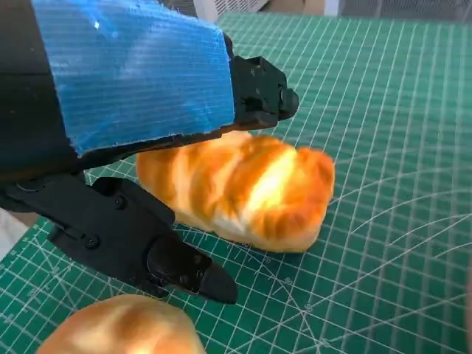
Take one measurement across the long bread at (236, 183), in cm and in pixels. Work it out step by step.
True size ≈ 10.7 cm
Opposite edges: (137, 156), (326, 209)
Apparent size = √((326 - 137)² + (209 - 156)²) = 196 px
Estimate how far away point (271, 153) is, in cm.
14.9
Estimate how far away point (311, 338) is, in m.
0.132
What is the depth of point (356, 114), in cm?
20.8
